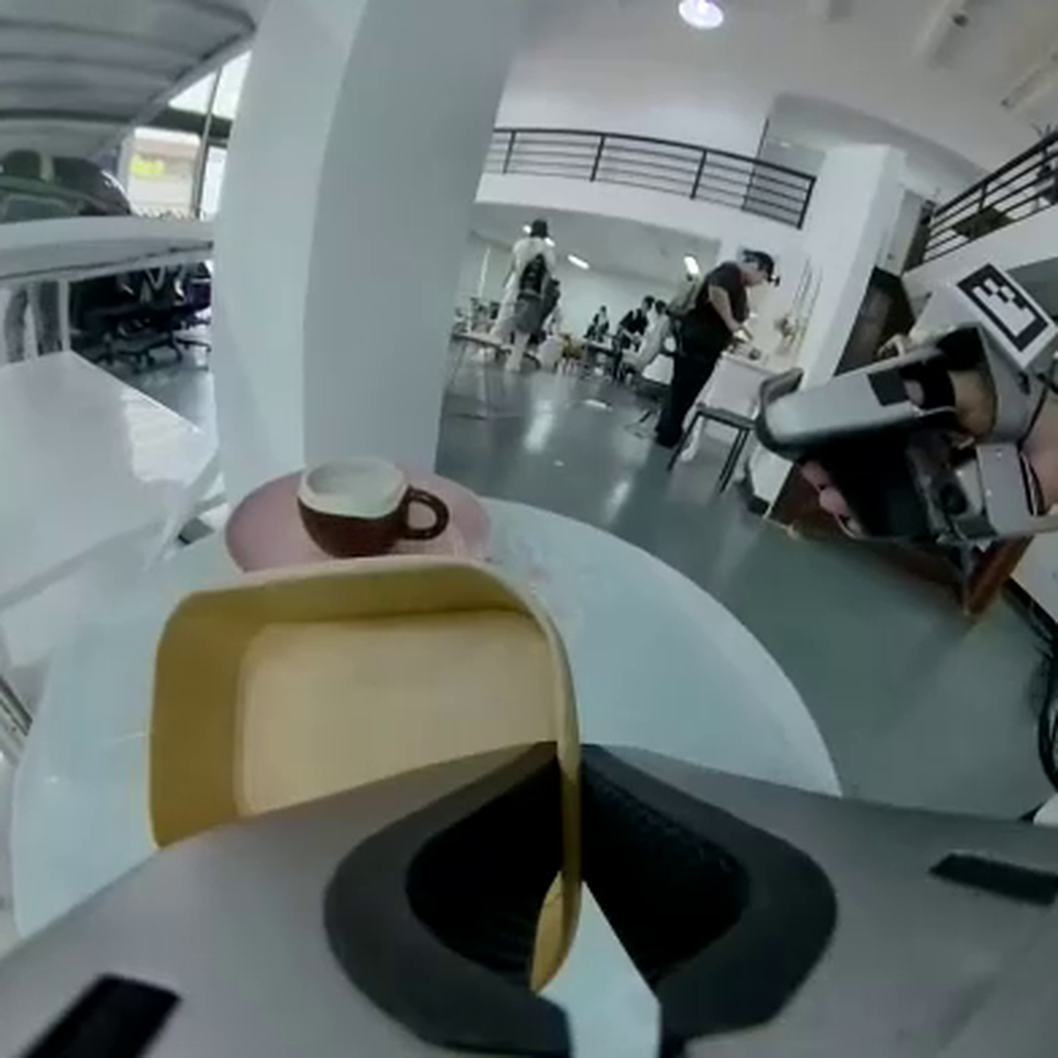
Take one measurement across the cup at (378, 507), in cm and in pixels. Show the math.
Real size ≈ 12.8 cm
Endpoints: (299, 507), (445, 507)
Size in pixels = 445 − 299 = 146 px
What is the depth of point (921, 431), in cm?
17.9
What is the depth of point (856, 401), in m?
0.18
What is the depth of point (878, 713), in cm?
115.5
